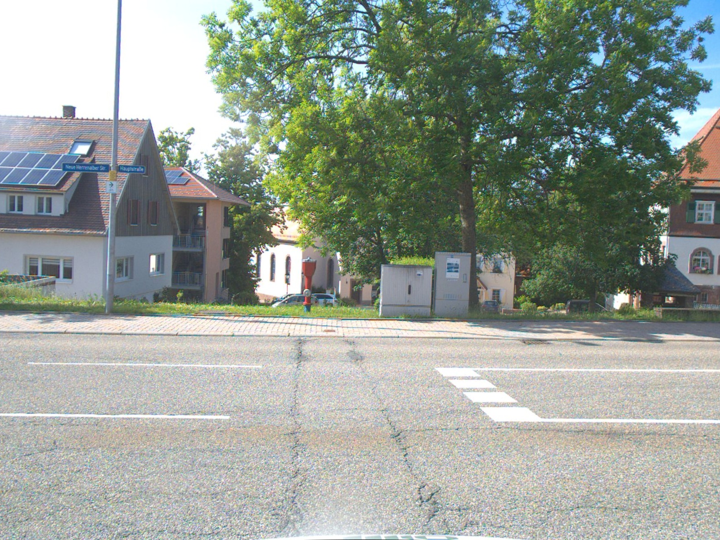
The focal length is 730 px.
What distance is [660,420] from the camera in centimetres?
710

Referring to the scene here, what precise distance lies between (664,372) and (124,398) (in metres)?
7.11

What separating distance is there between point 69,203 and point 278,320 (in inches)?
1111

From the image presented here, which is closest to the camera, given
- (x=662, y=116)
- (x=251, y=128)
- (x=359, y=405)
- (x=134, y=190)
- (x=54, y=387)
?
(x=359, y=405)

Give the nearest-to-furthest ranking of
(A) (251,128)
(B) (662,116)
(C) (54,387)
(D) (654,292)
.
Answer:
1. (C) (54,387)
2. (B) (662,116)
3. (A) (251,128)
4. (D) (654,292)

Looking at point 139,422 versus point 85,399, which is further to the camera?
point 85,399

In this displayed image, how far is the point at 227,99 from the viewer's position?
18.1 metres

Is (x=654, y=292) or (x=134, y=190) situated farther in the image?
(x=654, y=292)

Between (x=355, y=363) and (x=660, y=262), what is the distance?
4455 centimetres

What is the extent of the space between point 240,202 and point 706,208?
42.6 metres

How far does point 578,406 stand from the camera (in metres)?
7.69

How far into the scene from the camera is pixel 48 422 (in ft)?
21.6

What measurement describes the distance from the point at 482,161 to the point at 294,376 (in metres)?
11.3

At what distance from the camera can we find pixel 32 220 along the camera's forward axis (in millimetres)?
38606

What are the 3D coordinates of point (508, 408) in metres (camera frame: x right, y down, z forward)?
(1.52, 1.35, 7.44)

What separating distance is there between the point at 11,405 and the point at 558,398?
18.7 feet

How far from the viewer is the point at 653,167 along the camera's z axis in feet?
60.2

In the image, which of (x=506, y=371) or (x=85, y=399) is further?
(x=506, y=371)

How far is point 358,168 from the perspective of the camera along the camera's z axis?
17.1 meters

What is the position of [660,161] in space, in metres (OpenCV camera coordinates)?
(7.39, -2.53, 17.83)

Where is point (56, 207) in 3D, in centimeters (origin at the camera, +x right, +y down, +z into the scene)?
(-1612, -316, 3864)

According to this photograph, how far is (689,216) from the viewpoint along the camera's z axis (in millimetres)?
57507

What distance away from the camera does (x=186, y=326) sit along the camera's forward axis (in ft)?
45.7
